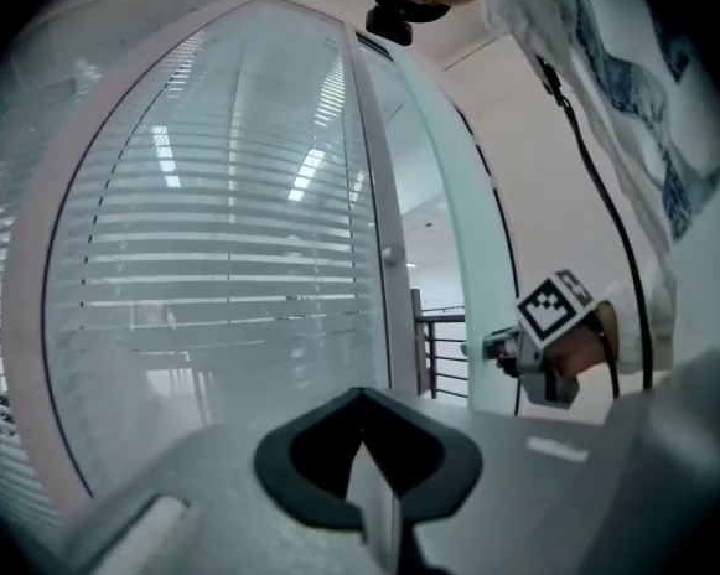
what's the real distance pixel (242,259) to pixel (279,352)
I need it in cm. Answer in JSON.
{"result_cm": 9.5}
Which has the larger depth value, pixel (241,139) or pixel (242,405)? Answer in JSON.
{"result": "pixel (241,139)"}
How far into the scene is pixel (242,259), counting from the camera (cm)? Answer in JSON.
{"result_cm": 15.6}
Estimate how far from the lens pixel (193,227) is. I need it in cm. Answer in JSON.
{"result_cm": 13.5}
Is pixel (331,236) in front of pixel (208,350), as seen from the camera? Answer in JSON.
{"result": false}
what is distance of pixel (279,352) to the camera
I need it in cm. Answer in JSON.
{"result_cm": 16.0}
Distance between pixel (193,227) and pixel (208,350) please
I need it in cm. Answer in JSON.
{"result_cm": 11.4}
